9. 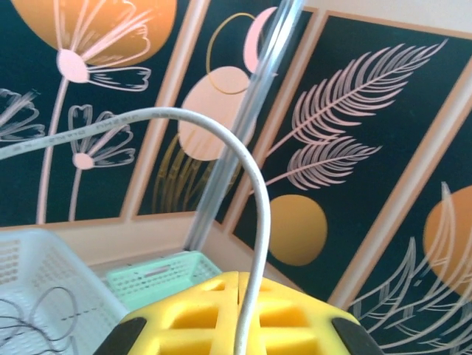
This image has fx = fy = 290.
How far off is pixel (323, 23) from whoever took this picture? 0.687 metres.
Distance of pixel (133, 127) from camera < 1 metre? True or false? True.
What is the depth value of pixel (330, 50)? 0.674 metres.
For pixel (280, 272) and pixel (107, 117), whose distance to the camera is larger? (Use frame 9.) Pixel (280, 272).
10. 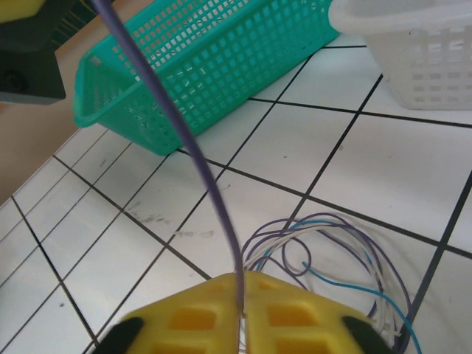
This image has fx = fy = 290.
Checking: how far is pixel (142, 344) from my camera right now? 0.055 metres.
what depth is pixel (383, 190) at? 0.217 metres.
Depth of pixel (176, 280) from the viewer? 0.253 metres.
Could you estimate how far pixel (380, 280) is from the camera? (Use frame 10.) 0.183 metres.
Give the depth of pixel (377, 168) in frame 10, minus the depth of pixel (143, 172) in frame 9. -0.434 metres.
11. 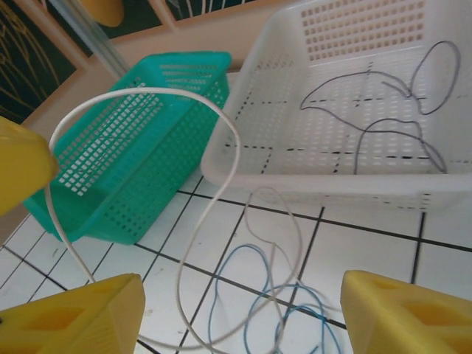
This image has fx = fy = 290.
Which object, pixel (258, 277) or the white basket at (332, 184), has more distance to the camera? Pixel (258, 277).
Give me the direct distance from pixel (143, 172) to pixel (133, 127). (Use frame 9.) 0.116 metres.
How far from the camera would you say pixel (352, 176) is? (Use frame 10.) 0.236 metres.
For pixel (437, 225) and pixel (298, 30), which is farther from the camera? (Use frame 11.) Pixel (298, 30).
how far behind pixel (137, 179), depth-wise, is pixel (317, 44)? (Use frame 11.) 0.099 metres.
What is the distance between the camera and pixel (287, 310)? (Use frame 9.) 0.071 metres.
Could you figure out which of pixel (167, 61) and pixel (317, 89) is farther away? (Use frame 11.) Pixel (167, 61).
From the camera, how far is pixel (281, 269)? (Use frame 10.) 0.217 metres.
